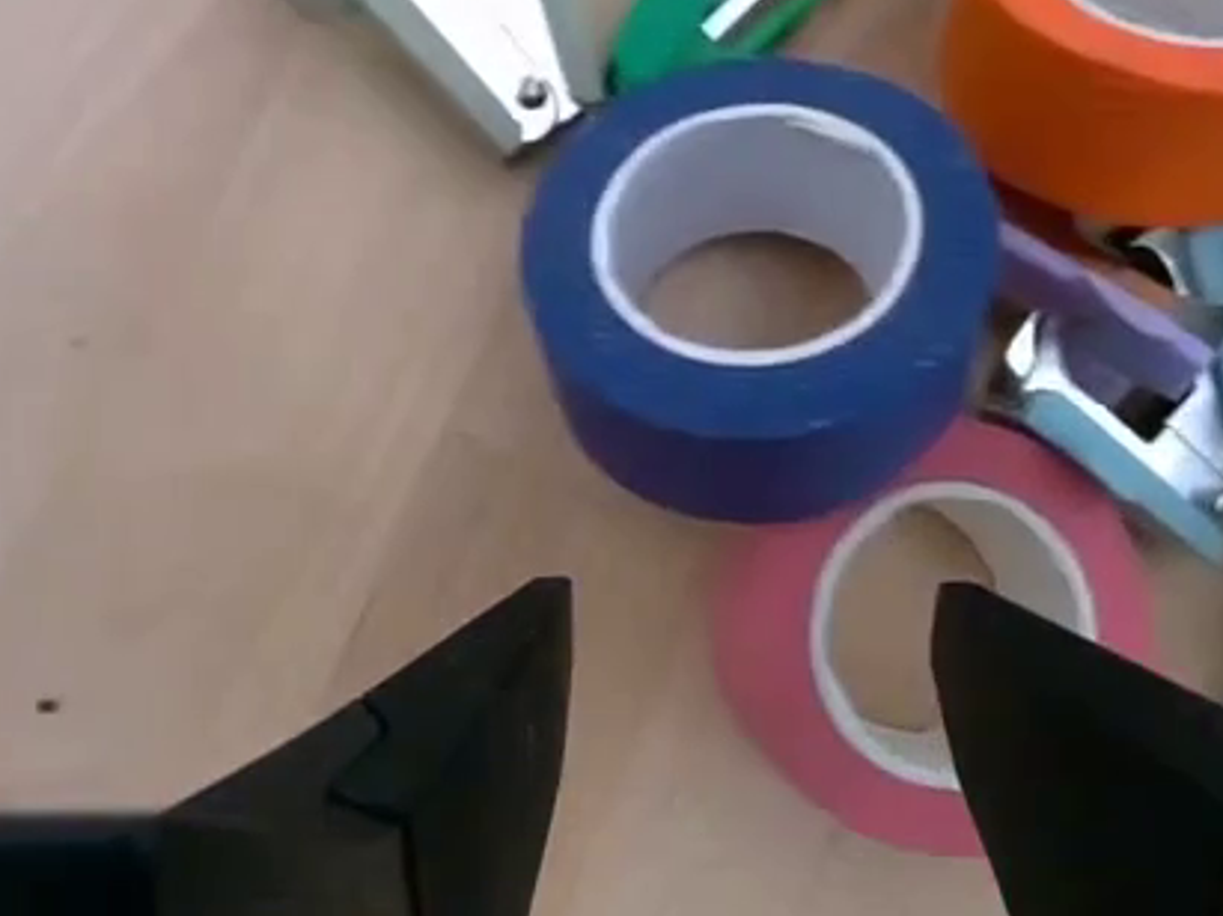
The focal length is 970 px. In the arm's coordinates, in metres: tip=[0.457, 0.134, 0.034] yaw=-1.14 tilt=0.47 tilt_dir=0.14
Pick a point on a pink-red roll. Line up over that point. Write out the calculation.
Pink-red roll: at (775, 664)
Spot straight below the gripper: (727, 617)
Error right in the picture ≈ 0.006 m
Error up in the picture ≈ -0.006 m
Picture right, in the arm's axes = (cos(yaw), sin(yaw)) = (cos(-1.14), sin(-1.14)) = (0.418, -0.909)
Picture up, in the arm's axes = (-sin(yaw), cos(yaw)) = (0.909, 0.418)
Move = error right * picture right + error up * picture up = 0.006 * (0.418, -0.909) + (-0.006) * (0.909, 0.418) = (-0.003, -0.008) m
Goal = tip + move = (0.457, 0.134) + (-0.003, -0.008) = (0.454, 0.126) m
Distance to move = sqrt((-0.003)^2 + (-0.008)^2) = 0.009 m
Lined up before moving (within 0.02 m)? 0.009 < 0.02, so yes
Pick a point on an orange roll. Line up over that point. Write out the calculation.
Orange roll: at (1188, 49)
Spot straight below the gripper: (727, 617)
Error right in the picture ≈ 0.056 m
Error up in the picture ≈ 0.074 m
Picture right, in the arm's axes = (cos(yaw), sin(yaw)) = (cos(-1.14), sin(-1.14)) = (0.418, -0.909)
Picture up, in the arm's axes = (-sin(yaw), cos(yaw)) = (0.909, 0.418)
Move = error right * picture right + error up * picture up = 0.056 * (0.418, -0.909) + 0.074 * (0.909, 0.418) = (0.091, -0.020) m
Goal = tip + move = (0.457, 0.134) + (0.091, -0.020) = (0.548, 0.114) m
Distance to move = sqrt(0.091^2 + (-0.020)^2) = 0.093 m
Lined up before moving (within 0.02 m)? 0.093 >= 0.02, so no
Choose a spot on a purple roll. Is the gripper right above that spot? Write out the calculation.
Purple roll: at (763, 269)
Spot straight below the gripper: (727, 617)
Error right in the picture ≈ 0.009 m
Error up in the picture ≈ 0.055 m
Picture right, in the arm's axes = (cos(yaw), sin(yaw)) = (cos(-1.14), sin(-1.14)) = (0.418, -0.909)
Picture up, in the arm's axes = (-sin(yaw), cos(yaw)) = (0.909, 0.418)
Move = error right * picture right + error up * picture up = 0.009 * (0.418, -0.909) + 0.055 * (0.909, 0.418) = (0.054, 0.015) m
Goal = tip + move = (0.457, 0.134) + (0.054, 0.015) = (0.511, 0.149) m
Distance to move = sqrt(0.054^2 + 0.015^2) = 0.056 m
Lined up (within 0.02 m)? 0.056 >= 0.02, so no
